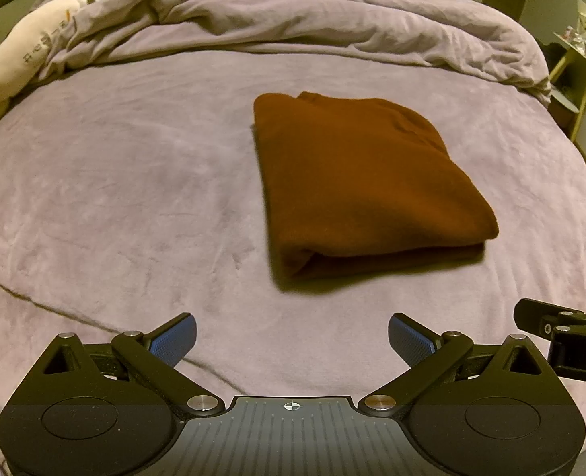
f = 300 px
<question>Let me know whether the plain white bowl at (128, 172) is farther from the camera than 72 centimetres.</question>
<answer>I can't spot any plain white bowl.</answer>
<question>Locate the lilac bed sheet with one point.</question>
<answer>(128, 202)</answer>
<question>I want to know how far the spot at (402, 263) is from the camera. (Unit: cm) Reply in plain English.</question>
<answer>Somewhere near 26.5 centimetres.</answer>
<question>Find a rust-brown garment. Give the pixel, then the depth in cm.</question>
<answer>(366, 177), 25.3 centimetres</answer>
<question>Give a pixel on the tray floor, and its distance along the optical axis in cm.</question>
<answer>I'd need a view that shows the tray floor, and this one doesn't.</answer>
<question>Distance from the spot at (379, 113) to the spot at (248, 180), in cm? Reply in plain English.</question>
<answer>I'd say 18.6 centimetres.</answer>
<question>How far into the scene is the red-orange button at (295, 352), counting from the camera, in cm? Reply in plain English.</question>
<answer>I can't answer that: there isn't a red-orange button in the photo.</answer>
